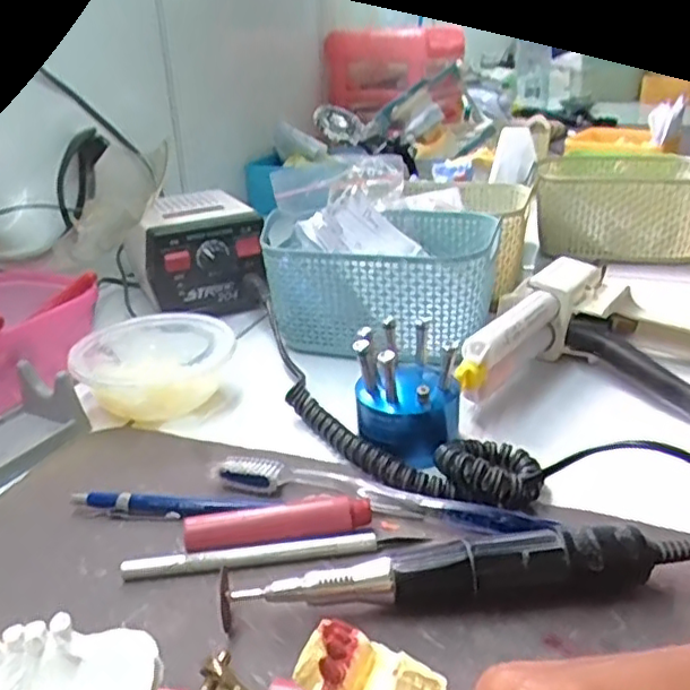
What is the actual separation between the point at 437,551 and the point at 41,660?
15.2 cm

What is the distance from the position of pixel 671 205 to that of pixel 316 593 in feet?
1.617

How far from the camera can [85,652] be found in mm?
240

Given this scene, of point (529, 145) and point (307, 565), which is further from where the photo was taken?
point (529, 145)

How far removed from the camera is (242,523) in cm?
32.6

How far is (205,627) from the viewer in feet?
0.955

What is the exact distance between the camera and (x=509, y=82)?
1.624 m

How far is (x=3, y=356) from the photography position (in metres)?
0.498

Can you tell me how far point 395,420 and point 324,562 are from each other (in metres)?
0.090

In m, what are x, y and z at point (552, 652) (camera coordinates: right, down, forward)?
(0.080, 0.119, 0.273)

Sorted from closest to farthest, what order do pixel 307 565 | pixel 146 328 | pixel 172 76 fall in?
pixel 307 565 < pixel 146 328 < pixel 172 76

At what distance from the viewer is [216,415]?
0.468 m

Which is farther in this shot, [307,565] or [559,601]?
[307,565]

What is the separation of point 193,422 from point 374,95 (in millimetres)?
772

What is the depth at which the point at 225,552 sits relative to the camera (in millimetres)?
317

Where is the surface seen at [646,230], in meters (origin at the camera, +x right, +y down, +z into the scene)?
(0.273, -0.104, 0.638)

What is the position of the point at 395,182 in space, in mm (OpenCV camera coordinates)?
(40, -130, 563)

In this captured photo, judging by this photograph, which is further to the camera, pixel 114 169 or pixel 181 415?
pixel 114 169

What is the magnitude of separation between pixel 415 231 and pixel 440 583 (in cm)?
32.8

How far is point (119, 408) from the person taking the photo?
44.1 cm

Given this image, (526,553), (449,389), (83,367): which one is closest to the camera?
(526,553)

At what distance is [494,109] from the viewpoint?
4.783ft

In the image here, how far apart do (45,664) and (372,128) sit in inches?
25.63
